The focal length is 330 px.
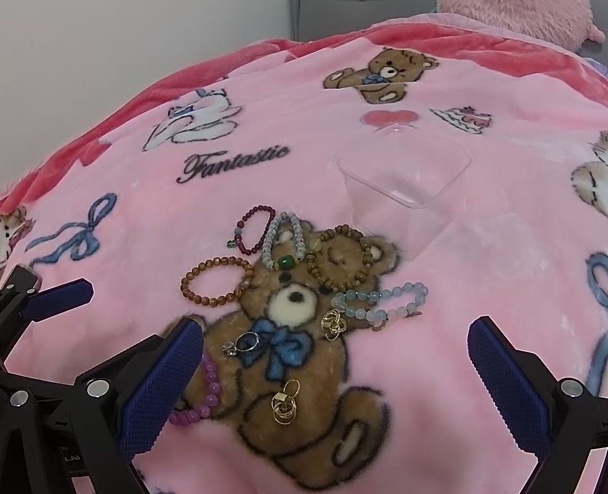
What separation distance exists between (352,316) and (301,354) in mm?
48

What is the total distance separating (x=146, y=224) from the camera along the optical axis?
1.247ft

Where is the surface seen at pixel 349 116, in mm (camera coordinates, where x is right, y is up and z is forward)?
(67, 197, 466)

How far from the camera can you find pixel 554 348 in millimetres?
173

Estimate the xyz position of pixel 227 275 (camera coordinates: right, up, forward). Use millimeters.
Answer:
(-71, -27, 301)

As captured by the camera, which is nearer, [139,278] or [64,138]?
[139,278]

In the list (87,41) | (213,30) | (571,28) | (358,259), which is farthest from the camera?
(213,30)

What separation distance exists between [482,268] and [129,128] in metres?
0.699

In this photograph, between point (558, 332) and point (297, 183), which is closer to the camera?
point (558, 332)

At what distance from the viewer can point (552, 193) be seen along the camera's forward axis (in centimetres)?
27.1

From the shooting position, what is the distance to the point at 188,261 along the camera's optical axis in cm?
32.2

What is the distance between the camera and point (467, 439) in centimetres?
15.6

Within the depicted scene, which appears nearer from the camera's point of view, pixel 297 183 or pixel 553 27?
pixel 297 183

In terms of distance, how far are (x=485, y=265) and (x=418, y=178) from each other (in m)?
0.136

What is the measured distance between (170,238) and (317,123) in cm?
26.8

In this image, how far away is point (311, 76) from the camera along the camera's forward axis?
62.4cm

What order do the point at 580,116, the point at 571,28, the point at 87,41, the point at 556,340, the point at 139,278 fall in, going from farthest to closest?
the point at 87,41, the point at 571,28, the point at 580,116, the point at 139,278, the point at 556,340

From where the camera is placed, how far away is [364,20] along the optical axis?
0.857 m

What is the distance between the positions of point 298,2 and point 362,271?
1214 millimetres

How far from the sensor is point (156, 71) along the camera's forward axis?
815 millimetres

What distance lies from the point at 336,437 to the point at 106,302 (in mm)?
262

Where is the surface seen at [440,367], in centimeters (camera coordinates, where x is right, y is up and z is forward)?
(8.9, -8.2, 19.5)

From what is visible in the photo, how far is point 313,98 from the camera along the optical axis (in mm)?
541
